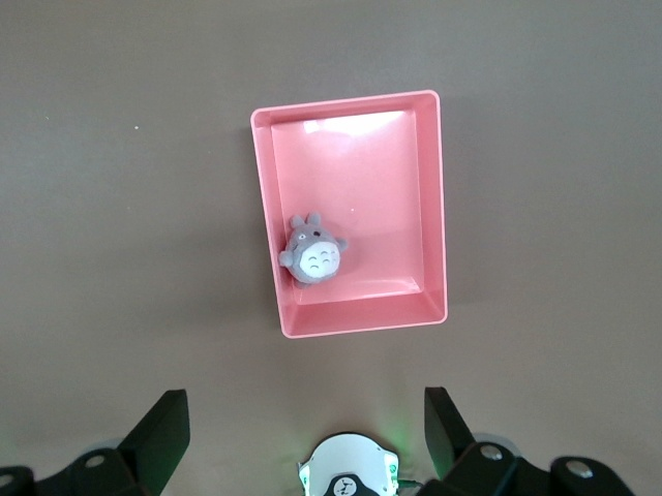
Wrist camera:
<question>Gripper aimed at the pale belly at pixel 312,251, within 0.03 meters?
[a] Yes
[b] No</question>
<answer>a</answer>
<question>How far does the arm still need to advance before the fingertips are even with the pale belly at pixel 312,251?
[a] 0.420 meters
[b] 0.194 meters
[c] 0.617 meters
[d] 0.285 meters</question>
<answer>a</answer>
